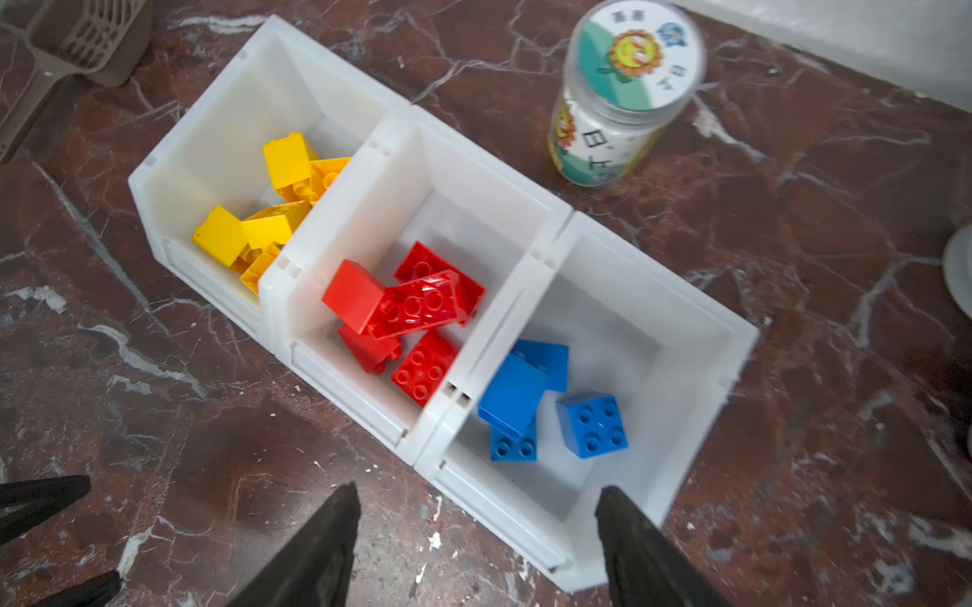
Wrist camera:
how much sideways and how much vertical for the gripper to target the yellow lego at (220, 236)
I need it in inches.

7.6 left, then 0.6 up

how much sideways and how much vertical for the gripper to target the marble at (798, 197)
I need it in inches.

10.7 right, then 1.4 up

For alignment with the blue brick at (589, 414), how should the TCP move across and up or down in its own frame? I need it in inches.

2.8 right, then 2.7 down

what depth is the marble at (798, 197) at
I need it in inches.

11.3

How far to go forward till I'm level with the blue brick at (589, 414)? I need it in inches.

4.1

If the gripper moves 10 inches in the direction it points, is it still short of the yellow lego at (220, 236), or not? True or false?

false

